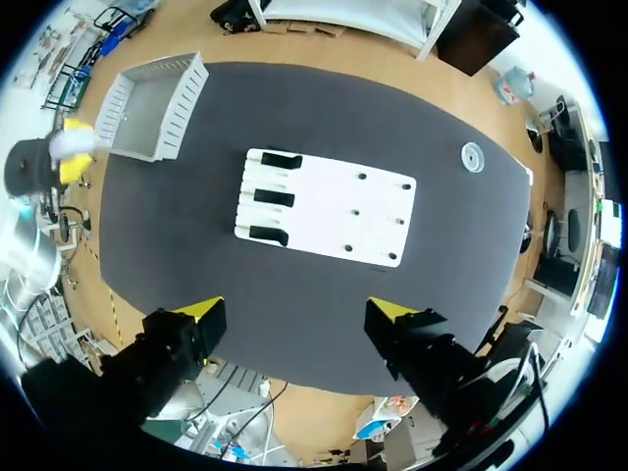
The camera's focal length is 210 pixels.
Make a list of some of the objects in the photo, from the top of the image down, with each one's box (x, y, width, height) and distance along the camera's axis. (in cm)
white plastic board: [235, 149, 181, 119], 33.3 cm
black plastic part: [261, 152, 42, 18], 31.2 cm
black plastic part: [254, 189, 40, 18], 31.9 cm
black plastic part: [249, 226, 39, 21], 32.1 cm

